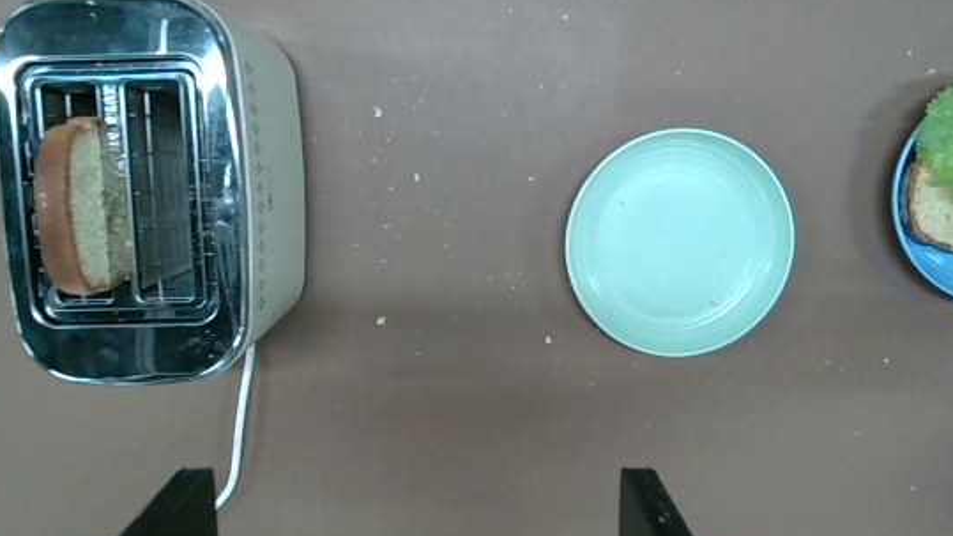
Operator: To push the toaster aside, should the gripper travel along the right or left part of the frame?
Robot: left
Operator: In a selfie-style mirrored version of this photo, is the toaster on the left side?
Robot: no
